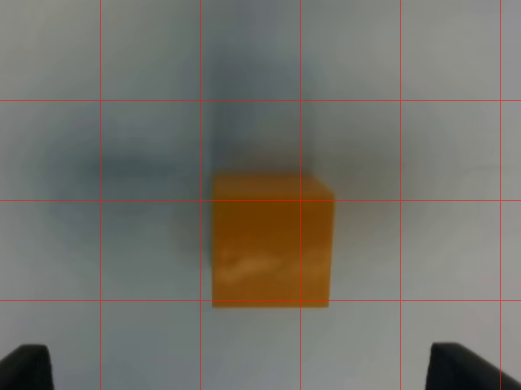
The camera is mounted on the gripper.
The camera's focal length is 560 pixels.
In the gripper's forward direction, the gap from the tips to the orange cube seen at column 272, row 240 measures 2.5 inches.
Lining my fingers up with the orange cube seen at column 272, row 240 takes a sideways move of 0.4 inches right.
